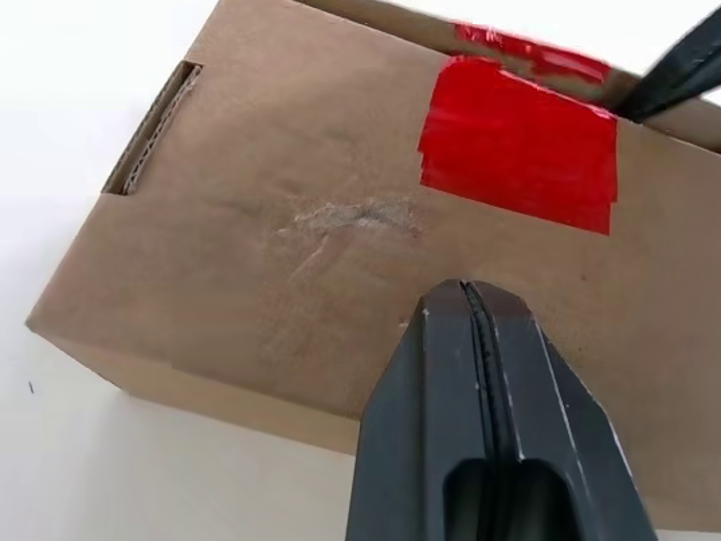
Width of the red tape at pixel (512, 145) please. Answer in cm. Leave out the unit.
4.4
Calculate the distance from the box at pixel (258, 250) to the red tape at pixel (512, 145). Answer in cm. Leave out the unit.
5.8
